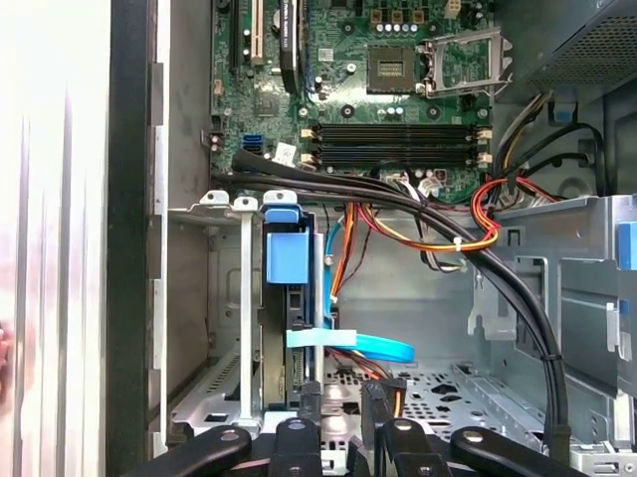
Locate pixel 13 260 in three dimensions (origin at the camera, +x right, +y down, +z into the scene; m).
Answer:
(-0.286, 0.017, 0.364)

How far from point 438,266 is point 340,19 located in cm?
23.4

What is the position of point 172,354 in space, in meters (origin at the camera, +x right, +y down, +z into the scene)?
(-0.095, 0.073, 0.256)

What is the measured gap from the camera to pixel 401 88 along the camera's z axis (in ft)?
1.129

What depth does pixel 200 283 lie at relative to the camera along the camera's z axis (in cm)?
33.4

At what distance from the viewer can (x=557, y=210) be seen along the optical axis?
0.237 meters

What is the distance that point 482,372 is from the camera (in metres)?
0.350

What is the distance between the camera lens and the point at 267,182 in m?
0.277

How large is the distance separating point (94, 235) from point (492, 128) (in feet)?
1.209

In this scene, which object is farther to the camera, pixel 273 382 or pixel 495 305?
pixel 495 305

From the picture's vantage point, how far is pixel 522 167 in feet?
1.123

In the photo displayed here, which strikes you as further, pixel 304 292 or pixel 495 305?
pixel 495 305

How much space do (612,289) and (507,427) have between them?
0.104 metres

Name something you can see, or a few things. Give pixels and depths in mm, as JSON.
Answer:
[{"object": "disk", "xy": [290, 260], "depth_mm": 205}]

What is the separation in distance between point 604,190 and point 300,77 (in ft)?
0.914

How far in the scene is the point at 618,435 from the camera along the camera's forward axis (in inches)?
7.76

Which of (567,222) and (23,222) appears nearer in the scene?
(567,222)

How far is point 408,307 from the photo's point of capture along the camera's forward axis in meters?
0.361
